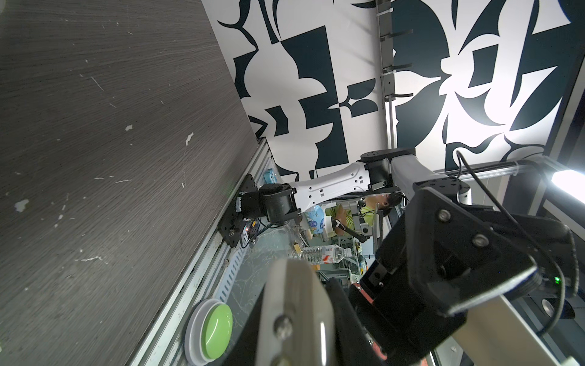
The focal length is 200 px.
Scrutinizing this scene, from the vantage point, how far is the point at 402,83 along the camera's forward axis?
620mm

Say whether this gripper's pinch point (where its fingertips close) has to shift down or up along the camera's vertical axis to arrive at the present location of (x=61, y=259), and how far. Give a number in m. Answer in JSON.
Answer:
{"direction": "down", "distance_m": 0.028}

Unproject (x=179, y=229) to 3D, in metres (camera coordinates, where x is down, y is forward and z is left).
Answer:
(0.086, 0.344, 0.203)

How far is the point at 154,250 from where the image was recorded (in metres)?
0.297

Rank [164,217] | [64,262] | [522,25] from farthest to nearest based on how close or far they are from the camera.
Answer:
[522,25] > [164,217] > [64,262]

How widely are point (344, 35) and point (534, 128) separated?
0.661 metres

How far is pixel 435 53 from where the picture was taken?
0.574 meters

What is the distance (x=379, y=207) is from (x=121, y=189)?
2.412ft

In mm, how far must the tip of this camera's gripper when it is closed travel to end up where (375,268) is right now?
125

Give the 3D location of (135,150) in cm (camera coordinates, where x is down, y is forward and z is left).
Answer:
(-3.3, 29.3, 23.7)

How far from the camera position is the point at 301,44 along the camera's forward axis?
0.601 metres

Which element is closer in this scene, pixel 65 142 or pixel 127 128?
pixel 65 142

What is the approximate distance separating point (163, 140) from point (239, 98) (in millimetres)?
331

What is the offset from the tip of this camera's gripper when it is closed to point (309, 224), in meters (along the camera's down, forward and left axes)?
(0.152, 0.804, -0.045)

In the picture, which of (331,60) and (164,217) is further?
(331,60)

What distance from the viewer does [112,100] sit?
10.81 inches

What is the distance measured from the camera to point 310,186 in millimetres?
477

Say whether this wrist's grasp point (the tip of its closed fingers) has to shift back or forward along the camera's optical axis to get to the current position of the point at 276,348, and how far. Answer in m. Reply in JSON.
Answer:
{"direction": "back", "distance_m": 0.039}

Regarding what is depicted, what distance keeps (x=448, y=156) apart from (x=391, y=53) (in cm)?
40.1

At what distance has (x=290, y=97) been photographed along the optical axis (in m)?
0.680

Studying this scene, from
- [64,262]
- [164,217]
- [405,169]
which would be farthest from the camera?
[405,169]

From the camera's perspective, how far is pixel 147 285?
28.0 centimetres

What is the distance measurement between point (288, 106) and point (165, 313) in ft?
1.944

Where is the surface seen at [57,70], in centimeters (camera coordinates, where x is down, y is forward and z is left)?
(-10.7, 22.5, 26.8)

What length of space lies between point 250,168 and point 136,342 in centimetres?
42.8

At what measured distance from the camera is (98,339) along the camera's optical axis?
0.222 metres

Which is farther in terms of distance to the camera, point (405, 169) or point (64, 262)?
point (405, 169)
